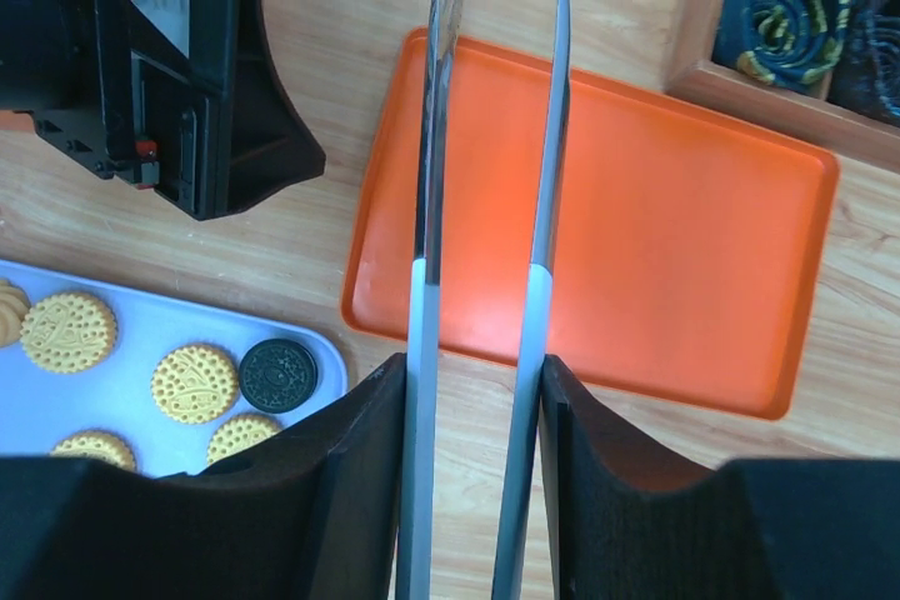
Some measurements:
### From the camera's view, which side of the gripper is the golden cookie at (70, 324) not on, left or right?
right

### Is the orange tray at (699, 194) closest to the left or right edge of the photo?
right

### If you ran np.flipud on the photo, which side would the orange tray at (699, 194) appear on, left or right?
right

